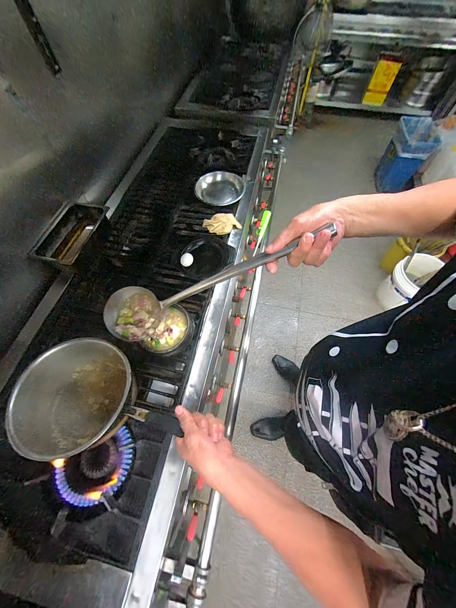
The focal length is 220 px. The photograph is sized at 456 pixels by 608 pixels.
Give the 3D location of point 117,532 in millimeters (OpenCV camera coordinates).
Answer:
(-245, 506, 492)

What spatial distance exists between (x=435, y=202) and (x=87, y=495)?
0.925 meters

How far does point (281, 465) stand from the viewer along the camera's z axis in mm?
1163

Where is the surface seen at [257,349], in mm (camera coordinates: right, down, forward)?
(193, 292, 1430)

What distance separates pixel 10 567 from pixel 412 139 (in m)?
3.094

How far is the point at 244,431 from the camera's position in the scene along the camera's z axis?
3.998ft

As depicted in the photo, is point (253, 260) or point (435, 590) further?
point (253, 260)

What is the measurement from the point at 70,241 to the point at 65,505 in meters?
0.833

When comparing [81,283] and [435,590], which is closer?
[435,590]

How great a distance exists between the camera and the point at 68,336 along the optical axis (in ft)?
2.838

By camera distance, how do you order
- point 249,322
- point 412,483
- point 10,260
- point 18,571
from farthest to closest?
point 249,322
point 10,260
point 18,571
point 412,483

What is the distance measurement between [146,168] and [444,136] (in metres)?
2.484

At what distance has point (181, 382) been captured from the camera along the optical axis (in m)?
0.645

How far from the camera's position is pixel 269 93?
1.412 meters

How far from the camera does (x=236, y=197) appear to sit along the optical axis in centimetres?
94.7

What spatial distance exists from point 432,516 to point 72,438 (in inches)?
23.67

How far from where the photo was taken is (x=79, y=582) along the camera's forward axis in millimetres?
445

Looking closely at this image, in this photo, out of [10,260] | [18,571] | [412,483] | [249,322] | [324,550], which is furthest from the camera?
[249,322]

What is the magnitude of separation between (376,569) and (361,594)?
0.035 m

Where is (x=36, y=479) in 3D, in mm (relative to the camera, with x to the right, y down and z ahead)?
(-480, 440, 556)

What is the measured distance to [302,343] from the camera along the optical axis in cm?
144.4

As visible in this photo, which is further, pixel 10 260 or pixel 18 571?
pixel 10 260

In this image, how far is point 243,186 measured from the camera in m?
0.949
